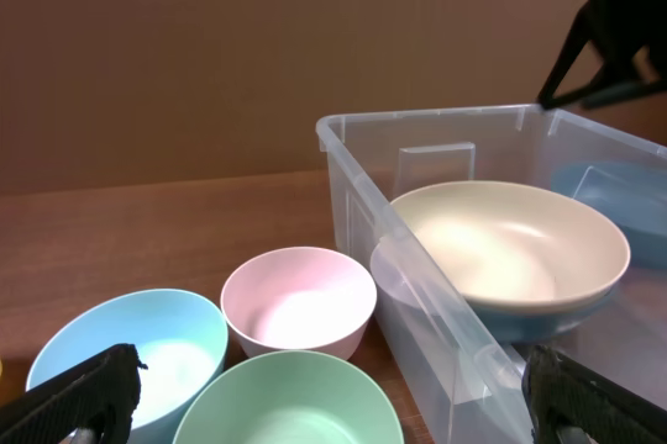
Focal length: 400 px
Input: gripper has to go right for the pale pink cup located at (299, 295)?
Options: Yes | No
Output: No
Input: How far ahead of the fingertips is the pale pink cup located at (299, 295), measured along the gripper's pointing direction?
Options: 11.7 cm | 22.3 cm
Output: 22.3 cm
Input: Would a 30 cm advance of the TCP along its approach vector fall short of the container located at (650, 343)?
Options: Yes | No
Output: No
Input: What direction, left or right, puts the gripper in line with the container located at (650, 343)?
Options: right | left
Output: right
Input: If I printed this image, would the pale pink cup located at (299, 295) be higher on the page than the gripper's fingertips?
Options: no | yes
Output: yes
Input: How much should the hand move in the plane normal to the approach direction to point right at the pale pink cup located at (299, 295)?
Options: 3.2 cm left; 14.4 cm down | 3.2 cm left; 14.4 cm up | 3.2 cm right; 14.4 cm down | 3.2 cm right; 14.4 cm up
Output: 3.2 cm left; 14.4 cm down
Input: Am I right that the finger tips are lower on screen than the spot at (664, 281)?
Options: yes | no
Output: yes
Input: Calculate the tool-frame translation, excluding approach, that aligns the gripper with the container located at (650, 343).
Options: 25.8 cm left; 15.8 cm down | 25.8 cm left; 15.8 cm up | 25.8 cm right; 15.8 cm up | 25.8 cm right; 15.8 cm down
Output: 25.8 cm right; 15.8 cm down
